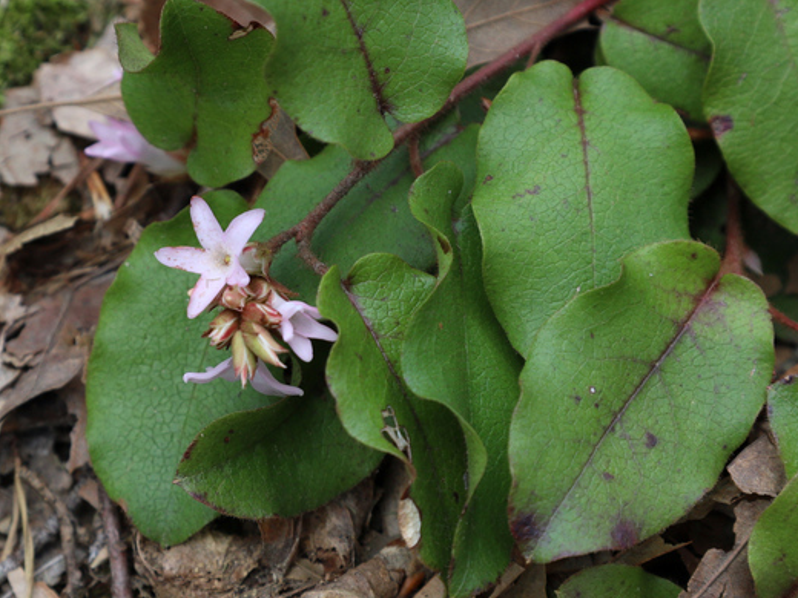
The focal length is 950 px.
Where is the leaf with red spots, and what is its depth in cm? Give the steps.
Pixel: (636, 402)
Opposite edges: (531, 558), (718, 261)
Span in pixels = √((718 − 531)² + (558 − 261)²) = 351 px
Actual span ≈ 4.7 cm
Distance = focal length × actual span ÷ span in pixels = 950 × 4.7 ÷ 351 = 12.7 cm
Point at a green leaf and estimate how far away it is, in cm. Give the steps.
Pixel: (464, 374)
Opposite edges: (442, 163), (488, 583)
Span in pixels = √((488 − 442)² + (583 − 163)²) = 423 px
Actual span ≈ 5.8 cm
Distance = focal length × actual span ÷ span in pixels = 950 × 5.8 ÷ 423 = 13.0 cm
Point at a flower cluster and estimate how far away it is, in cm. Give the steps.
Pixel: (243, 302)
Opposite edges: (192, 198), (290, 394)
Span in pixels = √((290 − 192)² + (394 − 198)²) = 219 px
Actual span ≈ 2.9 cm
Distance = focal length × actual span ÷ span in pixels = 950 × 2.9 ÷ 219 = 12.6 cm
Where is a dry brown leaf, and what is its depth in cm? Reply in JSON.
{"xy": [516, 6], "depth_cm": 16.5}
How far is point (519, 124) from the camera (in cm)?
14.0
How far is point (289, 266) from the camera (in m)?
0.148
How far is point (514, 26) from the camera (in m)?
0.164
